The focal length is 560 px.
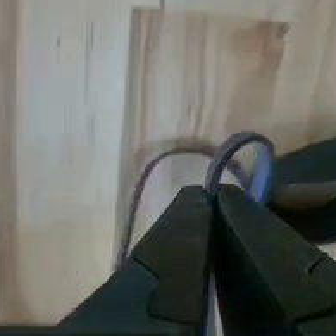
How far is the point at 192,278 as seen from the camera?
70mm

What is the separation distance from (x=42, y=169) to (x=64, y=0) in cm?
5.5

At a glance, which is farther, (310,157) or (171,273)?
(310,157)

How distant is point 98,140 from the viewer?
17.1cm

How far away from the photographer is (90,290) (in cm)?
20.0

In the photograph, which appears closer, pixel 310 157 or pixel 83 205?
pixel 310 157

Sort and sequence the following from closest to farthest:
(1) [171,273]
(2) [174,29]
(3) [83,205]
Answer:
1. (1) [171,273]
2. (2) [174,29]
3. (3) [83,205]

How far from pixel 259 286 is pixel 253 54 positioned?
9.6 cm

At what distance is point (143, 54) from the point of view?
15.7 cm

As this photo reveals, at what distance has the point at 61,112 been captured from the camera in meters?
0.167

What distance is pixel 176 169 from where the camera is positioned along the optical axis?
0.175m

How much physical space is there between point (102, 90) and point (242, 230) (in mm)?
89

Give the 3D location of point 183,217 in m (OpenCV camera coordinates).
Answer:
(0.002, 0.008, 0.089)

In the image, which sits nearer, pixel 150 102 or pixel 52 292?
pixel 150 102

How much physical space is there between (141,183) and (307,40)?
0.067 m

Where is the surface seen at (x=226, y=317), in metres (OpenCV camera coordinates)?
(0.009, 0.024, 0.091)

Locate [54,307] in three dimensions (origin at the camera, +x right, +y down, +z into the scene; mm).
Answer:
(-41, 50, 205)

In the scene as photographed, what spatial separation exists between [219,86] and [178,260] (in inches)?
3.72

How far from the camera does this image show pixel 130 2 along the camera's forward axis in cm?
15.0

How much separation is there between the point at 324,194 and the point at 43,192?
0.285ft

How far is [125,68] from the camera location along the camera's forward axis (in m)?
0.159

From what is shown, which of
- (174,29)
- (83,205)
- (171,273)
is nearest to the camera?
(171,273)

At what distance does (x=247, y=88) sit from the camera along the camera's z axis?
16.1 cm
